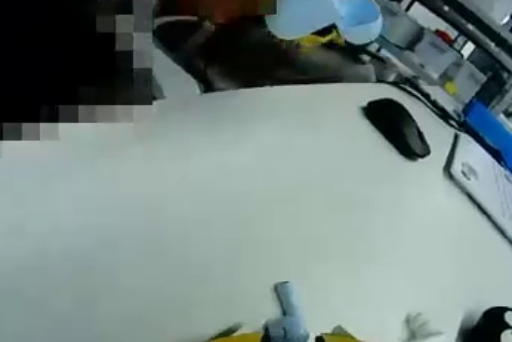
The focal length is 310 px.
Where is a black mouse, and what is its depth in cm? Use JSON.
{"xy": [395, 126], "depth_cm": 34.8}
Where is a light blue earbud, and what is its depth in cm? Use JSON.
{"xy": [289, 311], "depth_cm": 13.9}
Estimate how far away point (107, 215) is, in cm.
12.5
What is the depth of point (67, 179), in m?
0.12
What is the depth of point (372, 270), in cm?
19.0
